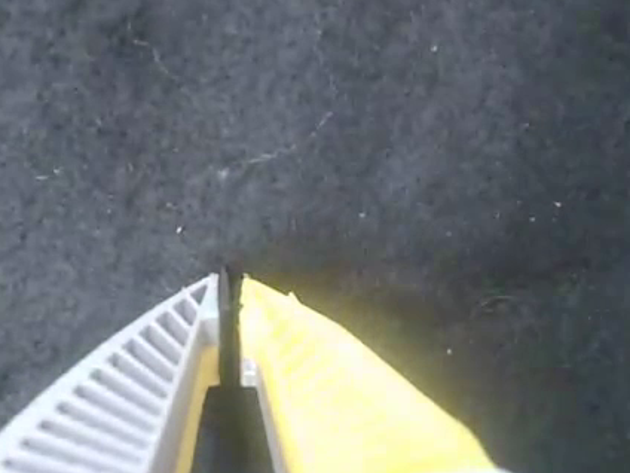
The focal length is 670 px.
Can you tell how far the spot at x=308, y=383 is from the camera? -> 3.9 inches
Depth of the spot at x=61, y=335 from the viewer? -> 4.9 inches
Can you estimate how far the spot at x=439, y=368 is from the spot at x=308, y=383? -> 1.5 inches
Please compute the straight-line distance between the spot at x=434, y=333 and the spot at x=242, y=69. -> 2.4 inches
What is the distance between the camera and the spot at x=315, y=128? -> 4.8 inches
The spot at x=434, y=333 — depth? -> 5.1 inches
